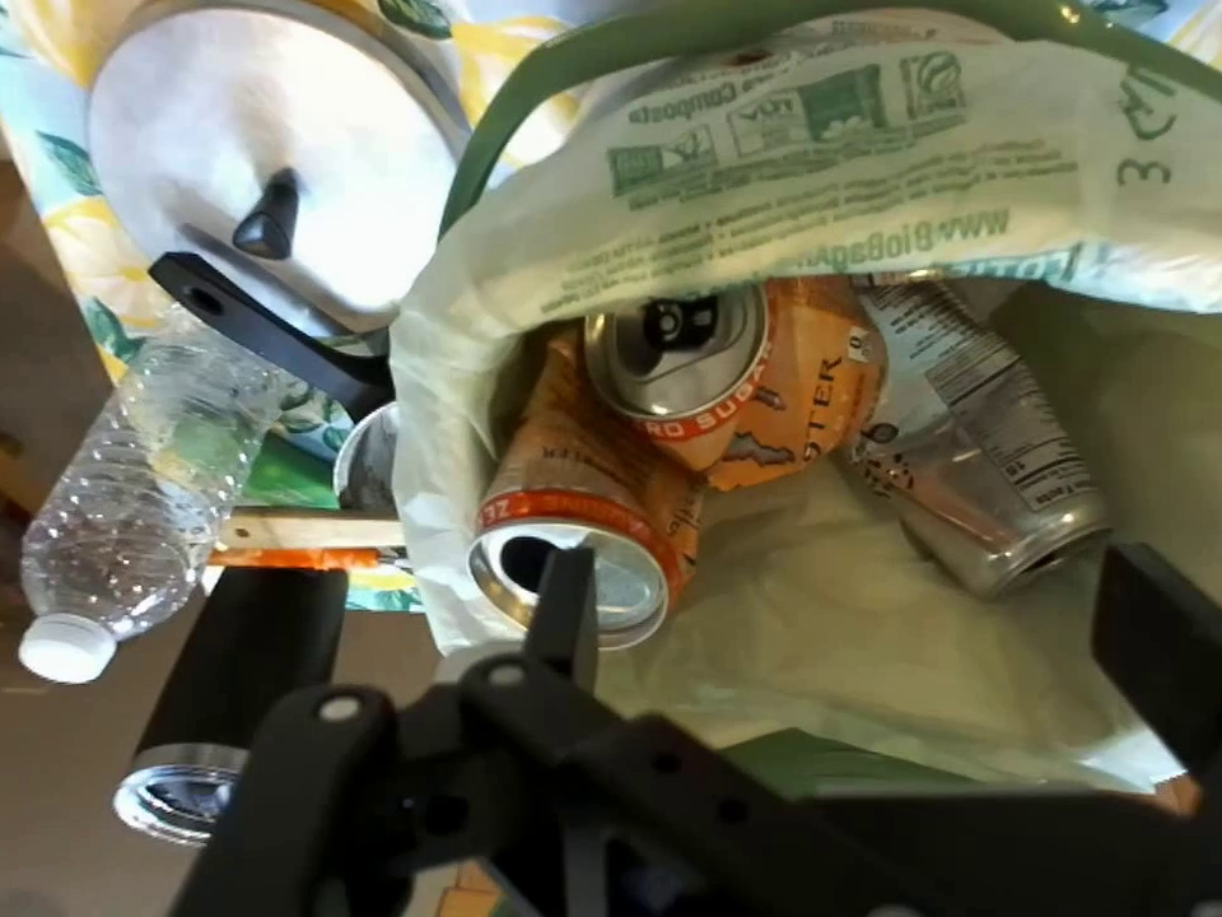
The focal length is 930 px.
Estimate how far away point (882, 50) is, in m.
0.217
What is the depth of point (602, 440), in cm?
23.6
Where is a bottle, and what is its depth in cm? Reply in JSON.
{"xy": [141, 498], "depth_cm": 38.4}
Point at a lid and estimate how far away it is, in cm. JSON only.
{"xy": [68, 645], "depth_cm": 34.2}
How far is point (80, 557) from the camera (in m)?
0.360
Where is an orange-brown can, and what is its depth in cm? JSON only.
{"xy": [741, 371], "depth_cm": 23.7}
